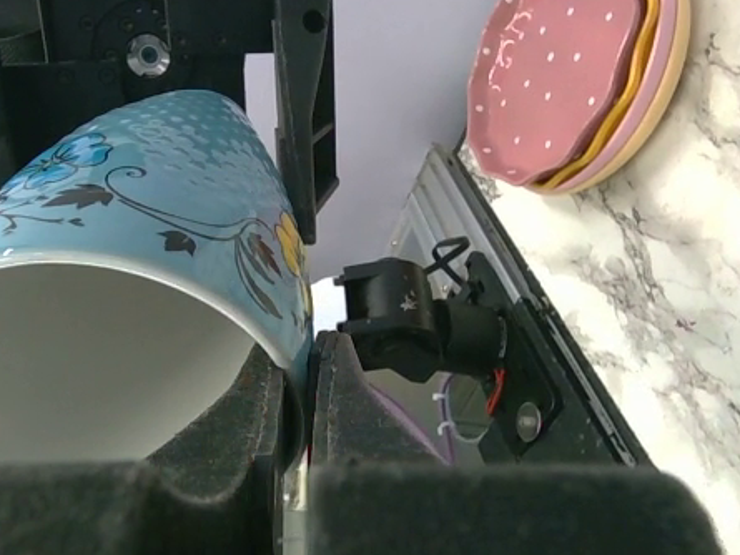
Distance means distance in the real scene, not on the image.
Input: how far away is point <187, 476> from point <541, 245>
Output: The straight-line distance between point <541, 245> and point <187, 476> is 51.8 cm.
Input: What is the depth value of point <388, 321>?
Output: Point <388, 321> appears at a camera distance of 50.0 cm.
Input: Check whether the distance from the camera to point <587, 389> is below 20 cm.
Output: No
